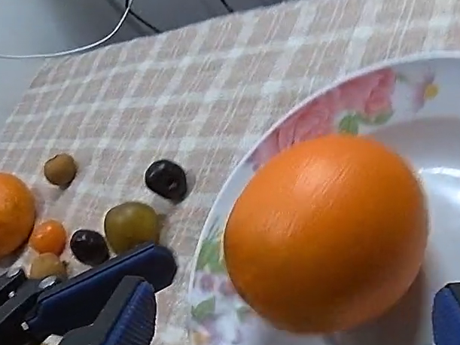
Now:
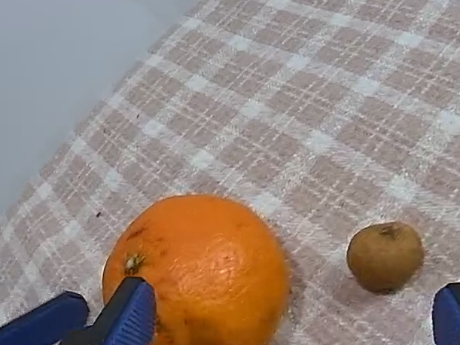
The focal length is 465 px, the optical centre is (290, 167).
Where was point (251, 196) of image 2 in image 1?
[28, 178]
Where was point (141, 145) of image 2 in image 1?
out of view
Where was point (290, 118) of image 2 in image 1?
[43, 138]
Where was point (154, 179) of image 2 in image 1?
hidden
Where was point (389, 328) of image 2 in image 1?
[67, 197]
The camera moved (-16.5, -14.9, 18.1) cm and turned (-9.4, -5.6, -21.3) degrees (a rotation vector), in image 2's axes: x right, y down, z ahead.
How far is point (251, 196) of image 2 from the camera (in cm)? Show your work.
In image 1: (28, 178)
Lens distortion: too large to triangulate
Depth ~ 21.6 cm
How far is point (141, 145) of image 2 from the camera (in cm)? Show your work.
In image 1: out of view, so can't triangulate
Depth ~ 26.4 cm
